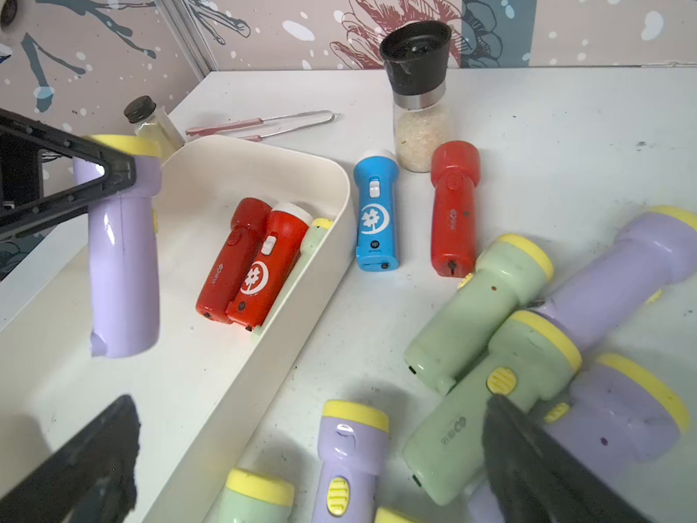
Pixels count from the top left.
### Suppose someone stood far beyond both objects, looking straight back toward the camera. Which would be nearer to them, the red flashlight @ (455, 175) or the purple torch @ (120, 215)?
the red flashlight

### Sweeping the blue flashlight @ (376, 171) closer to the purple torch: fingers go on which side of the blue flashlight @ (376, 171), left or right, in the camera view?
right

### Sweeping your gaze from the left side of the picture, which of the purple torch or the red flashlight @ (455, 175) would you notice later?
the red flashlight

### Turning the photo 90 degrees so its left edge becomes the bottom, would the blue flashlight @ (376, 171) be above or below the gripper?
above

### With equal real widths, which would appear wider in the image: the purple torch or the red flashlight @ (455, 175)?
the purple torch

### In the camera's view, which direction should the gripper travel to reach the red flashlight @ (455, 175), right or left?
right

